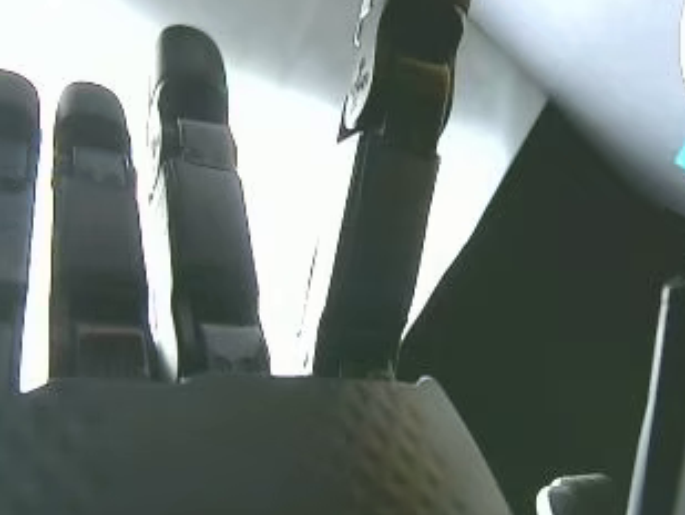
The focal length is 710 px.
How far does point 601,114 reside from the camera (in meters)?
0.523

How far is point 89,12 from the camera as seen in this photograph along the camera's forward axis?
310mm

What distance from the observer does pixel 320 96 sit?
1.342 feet

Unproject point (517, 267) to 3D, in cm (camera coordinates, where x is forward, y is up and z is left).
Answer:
(69.0, -1.1, -17.2)

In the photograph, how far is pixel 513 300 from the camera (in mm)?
699

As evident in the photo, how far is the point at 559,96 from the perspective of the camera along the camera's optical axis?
0.547 metres

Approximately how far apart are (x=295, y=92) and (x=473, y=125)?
175 millimetres

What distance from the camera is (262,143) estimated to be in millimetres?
395

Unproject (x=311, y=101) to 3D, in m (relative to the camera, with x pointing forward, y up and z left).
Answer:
(0.405, 0.087, 0.017)

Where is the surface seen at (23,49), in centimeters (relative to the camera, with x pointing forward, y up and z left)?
(30.0, 8.6, 13.3)

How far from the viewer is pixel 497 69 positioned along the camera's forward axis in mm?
515

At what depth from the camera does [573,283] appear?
73.5 centimetres

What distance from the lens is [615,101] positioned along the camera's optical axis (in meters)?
0.471
